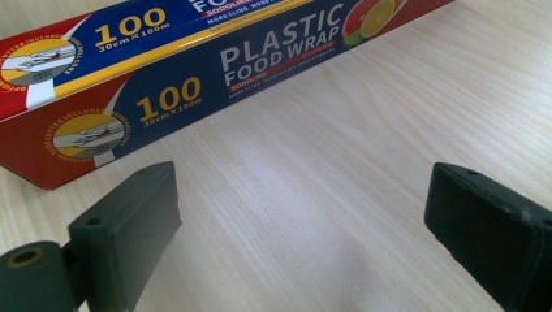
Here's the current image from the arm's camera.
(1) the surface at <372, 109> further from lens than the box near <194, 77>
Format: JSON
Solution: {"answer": true}
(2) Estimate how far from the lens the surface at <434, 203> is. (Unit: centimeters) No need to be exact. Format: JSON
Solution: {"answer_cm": 9}
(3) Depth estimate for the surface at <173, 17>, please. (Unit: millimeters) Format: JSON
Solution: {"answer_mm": 145}
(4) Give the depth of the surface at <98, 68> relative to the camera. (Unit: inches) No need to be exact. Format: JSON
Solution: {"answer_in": 5}
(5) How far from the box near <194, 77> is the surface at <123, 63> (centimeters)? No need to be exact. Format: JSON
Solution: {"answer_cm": 3}
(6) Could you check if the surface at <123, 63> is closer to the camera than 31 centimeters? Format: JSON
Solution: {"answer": true}
